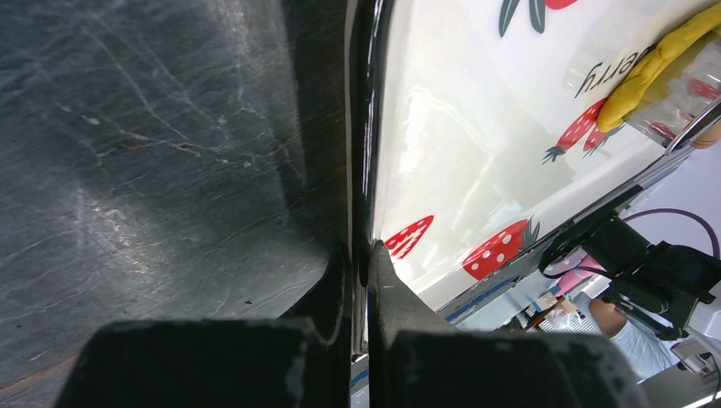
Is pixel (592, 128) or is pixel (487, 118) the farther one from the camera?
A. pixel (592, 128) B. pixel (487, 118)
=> A.
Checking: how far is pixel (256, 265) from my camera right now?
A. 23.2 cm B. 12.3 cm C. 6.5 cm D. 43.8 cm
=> B.
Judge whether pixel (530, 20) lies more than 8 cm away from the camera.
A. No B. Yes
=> B.
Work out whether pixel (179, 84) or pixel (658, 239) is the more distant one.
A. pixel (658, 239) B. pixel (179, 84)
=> A.
